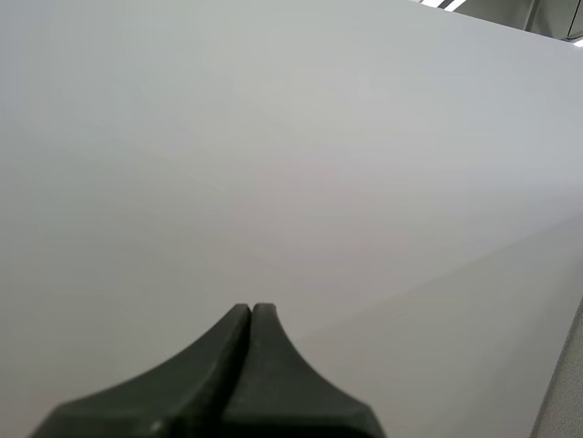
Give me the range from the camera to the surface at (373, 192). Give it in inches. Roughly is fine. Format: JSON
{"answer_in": 17}

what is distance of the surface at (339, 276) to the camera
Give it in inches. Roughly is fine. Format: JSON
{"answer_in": 17}

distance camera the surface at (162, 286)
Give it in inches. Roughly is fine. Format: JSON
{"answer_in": 17}

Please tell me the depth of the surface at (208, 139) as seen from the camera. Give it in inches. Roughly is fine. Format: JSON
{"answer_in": 16}

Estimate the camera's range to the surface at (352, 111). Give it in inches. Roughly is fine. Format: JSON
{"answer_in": 16}

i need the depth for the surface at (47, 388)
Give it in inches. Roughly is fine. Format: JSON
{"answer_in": 18}

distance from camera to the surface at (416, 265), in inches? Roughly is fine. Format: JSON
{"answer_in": 17}

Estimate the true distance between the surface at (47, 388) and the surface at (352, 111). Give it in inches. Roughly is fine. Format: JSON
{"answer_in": 20}

